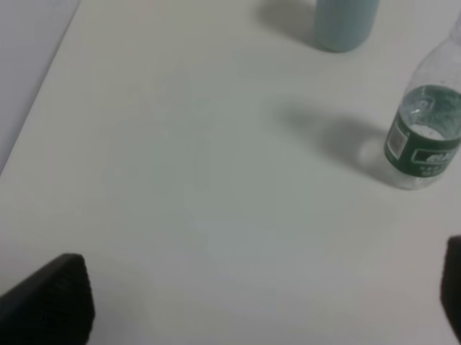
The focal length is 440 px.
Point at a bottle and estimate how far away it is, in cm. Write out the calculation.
Position in the image: (344, 21)
Edges: (315, 25), (372, 25)
Span in the image = 372 - 315 = 57 px
Actual span ~ 5.8 cm
Distance from the camera = focal length * actual span / span in the image = 440 * 5.8 / 57 = 44.8 cm
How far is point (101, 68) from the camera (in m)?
0.486
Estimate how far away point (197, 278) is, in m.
0.364
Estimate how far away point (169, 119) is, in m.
0.447
